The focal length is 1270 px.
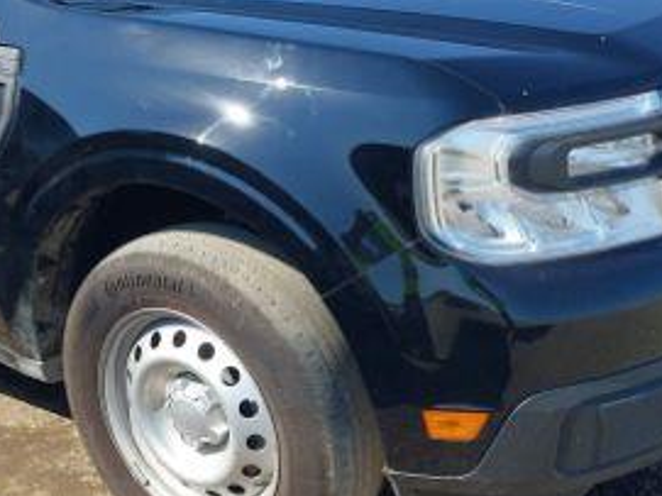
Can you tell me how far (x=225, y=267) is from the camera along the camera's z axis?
8.95 feet

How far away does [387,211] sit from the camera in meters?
2.54

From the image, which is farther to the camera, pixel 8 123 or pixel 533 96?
pixel 8 123

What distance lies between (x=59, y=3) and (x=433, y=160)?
3.43 feet

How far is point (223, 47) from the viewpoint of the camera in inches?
106

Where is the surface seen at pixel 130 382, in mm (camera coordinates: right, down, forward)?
(-481, 324, 3049)

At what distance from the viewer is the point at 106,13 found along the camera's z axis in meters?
2.90

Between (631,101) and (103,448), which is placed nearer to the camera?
(631,101)

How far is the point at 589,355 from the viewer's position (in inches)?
101

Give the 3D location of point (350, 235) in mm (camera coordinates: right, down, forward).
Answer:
(37, -25, 2580)

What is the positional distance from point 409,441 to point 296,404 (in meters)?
0.24

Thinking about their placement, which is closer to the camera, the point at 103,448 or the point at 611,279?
the point at 611,279

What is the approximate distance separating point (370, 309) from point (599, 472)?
567 mm

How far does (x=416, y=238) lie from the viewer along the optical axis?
2528 millimetres

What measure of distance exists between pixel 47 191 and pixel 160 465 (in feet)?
2.39

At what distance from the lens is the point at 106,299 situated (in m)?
2.94

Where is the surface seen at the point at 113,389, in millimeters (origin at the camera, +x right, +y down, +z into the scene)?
(-528, 346, 3081)

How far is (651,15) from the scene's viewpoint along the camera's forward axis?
2815 millimetres

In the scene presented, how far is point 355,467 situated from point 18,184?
3.43ft

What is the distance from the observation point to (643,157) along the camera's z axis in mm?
2607

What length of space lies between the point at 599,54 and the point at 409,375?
74 cm
